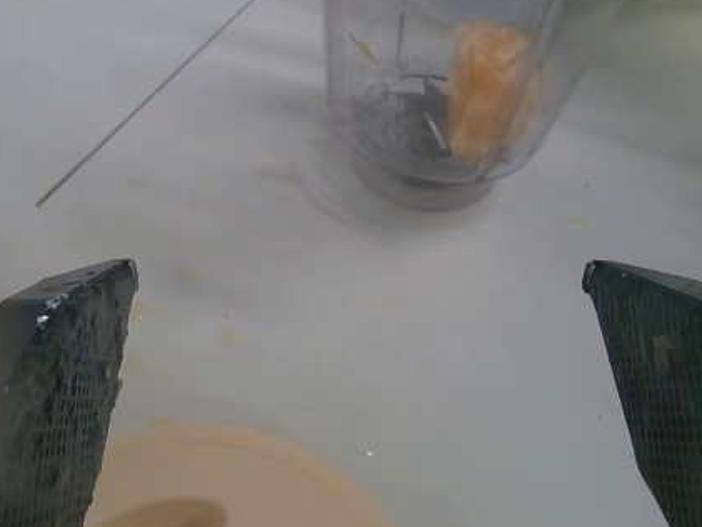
please estimate depth for point (230, 524)
Measure in centimetres. Digits only. Answer: 17.1
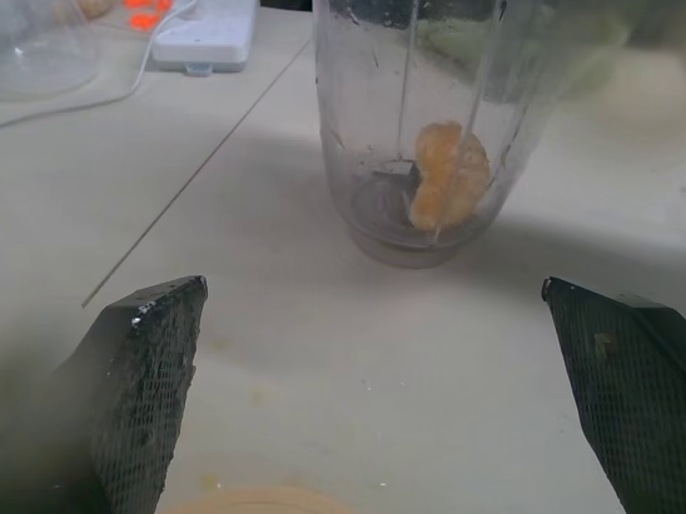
please estimate depth for point (304, 224)
Measure in centimetres. Digits only. Answer: 31.1
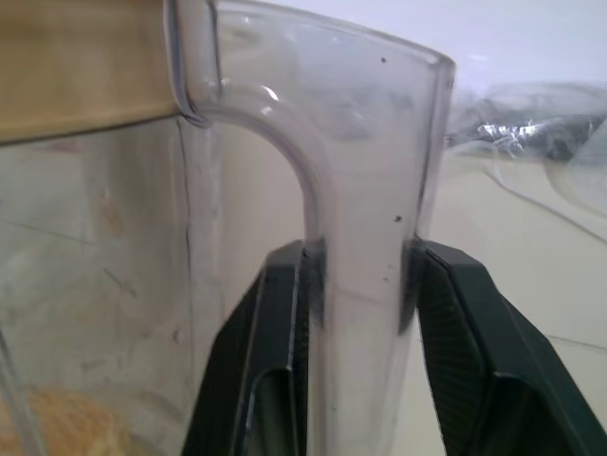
please estimate depth for point (281, 274)
Measure in centimetres. Digits only. Answer: 7.6
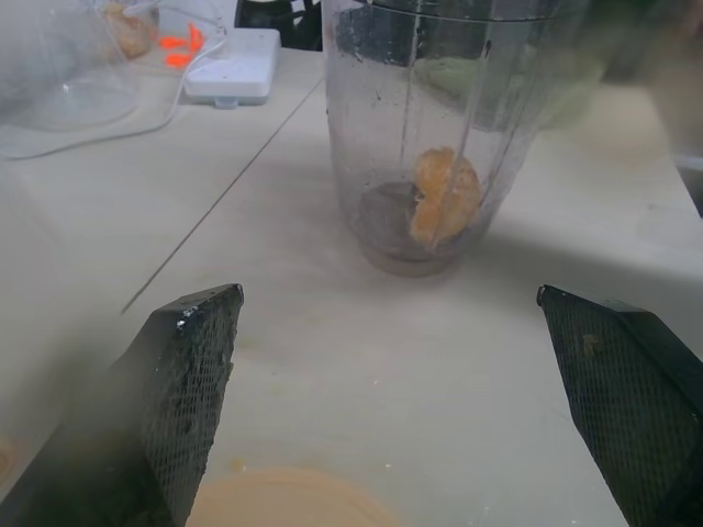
please estimate depth for point (96, 172)
Measure in centimetres. Digits only. Answer: 35.9
